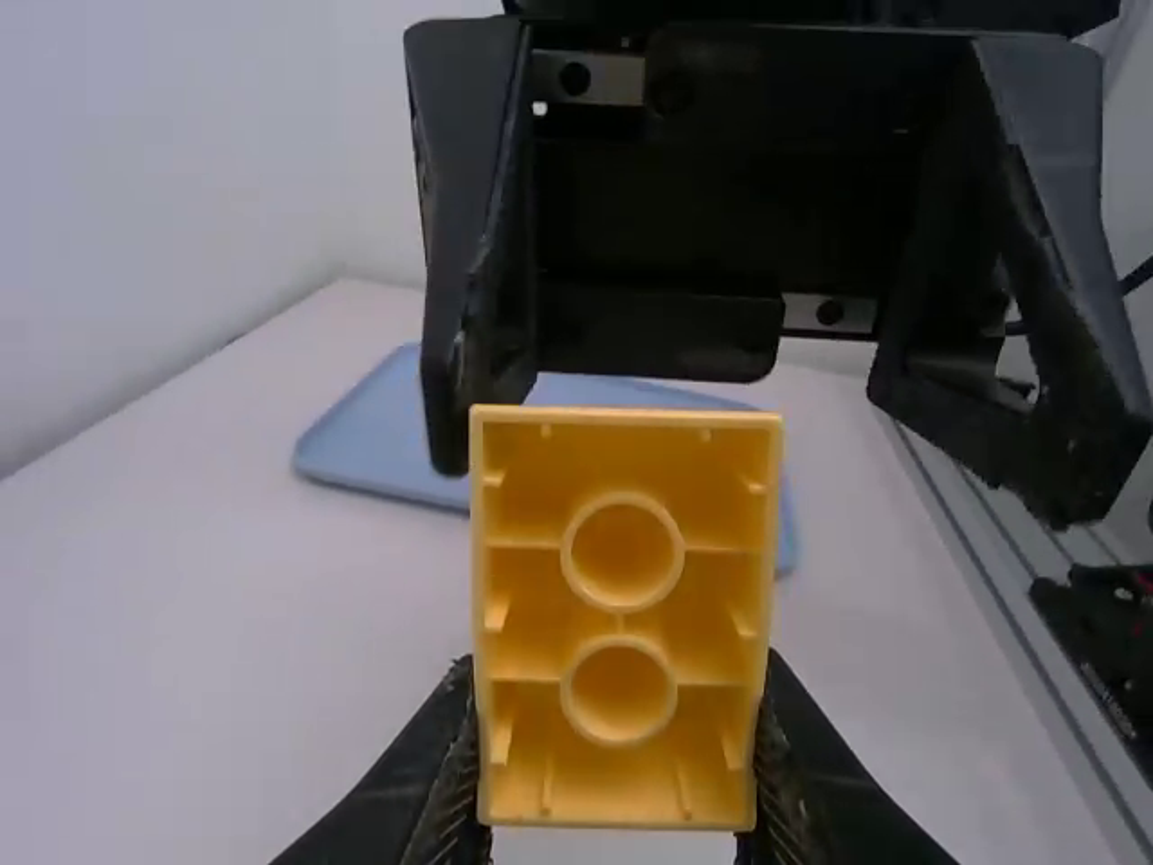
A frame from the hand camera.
Query: Width across the yellow block, please.
a: 3.2 cm b: 10.0 cm c: 5.7 cm d: 17.7 cm
Result: a: 3.2 cm
Query: please estimate depth for the yellow block
a: 7.6 cm b: 15.7 cm
Result: a: 7.6 cm
